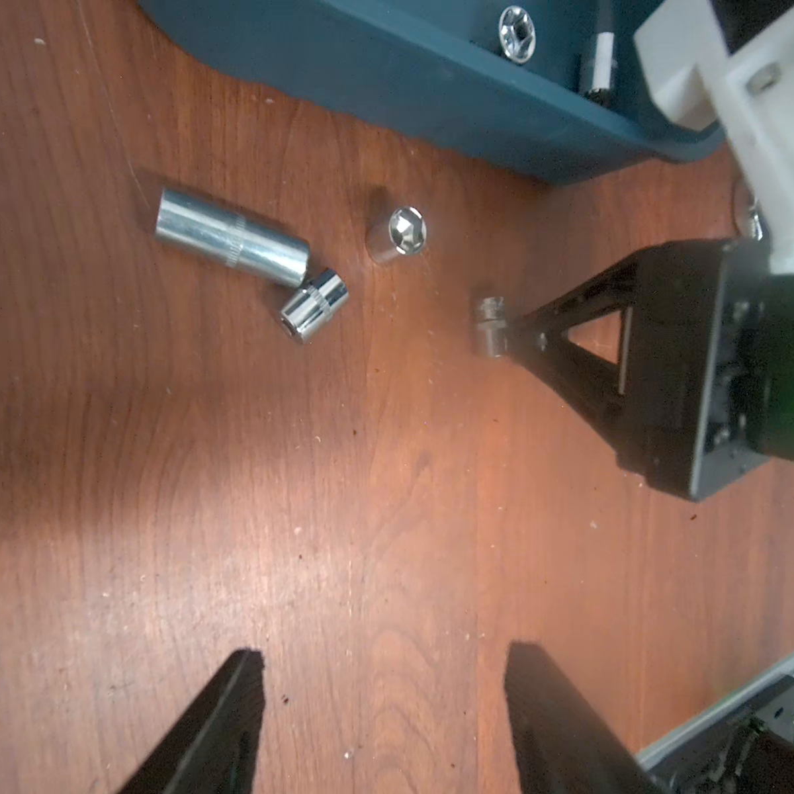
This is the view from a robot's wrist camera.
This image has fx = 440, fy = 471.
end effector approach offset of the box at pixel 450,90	10.8 cm.
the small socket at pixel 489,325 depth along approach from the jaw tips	13.7 cm.
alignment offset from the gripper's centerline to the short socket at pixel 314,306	Left by 2.8 cm and up by 4.4 cm.
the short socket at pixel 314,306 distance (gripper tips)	11.0 cm.
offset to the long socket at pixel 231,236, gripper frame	Left by 5.2 cm, up by 6.8 cm and forward by 9.0 cm.
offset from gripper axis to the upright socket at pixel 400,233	Right by 0.3 cm and up by 6.5 cm.
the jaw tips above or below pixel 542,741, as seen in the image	Above.
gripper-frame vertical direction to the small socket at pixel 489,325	Up.
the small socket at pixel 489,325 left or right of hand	Right.
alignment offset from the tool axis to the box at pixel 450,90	Right by 1.9 cm and up by 10.7 cm.
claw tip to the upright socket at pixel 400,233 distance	13.5 cm.
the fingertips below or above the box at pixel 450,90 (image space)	Below.
